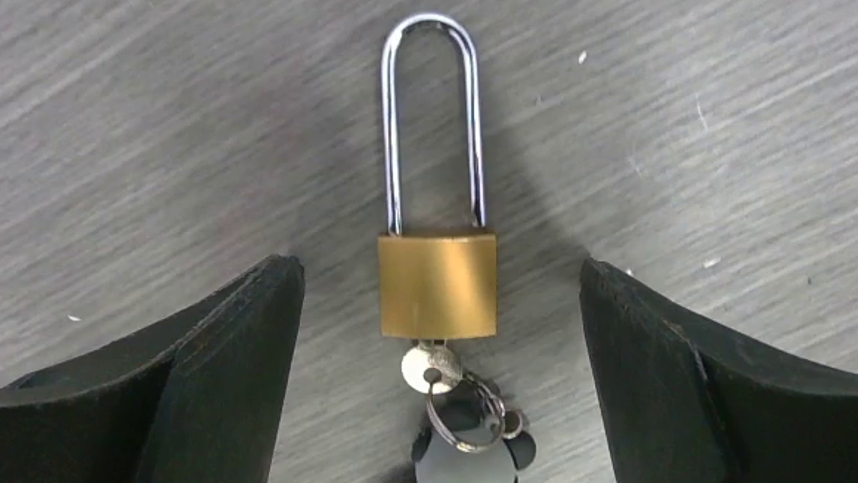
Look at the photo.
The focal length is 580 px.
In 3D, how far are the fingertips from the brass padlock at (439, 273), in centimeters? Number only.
0.8
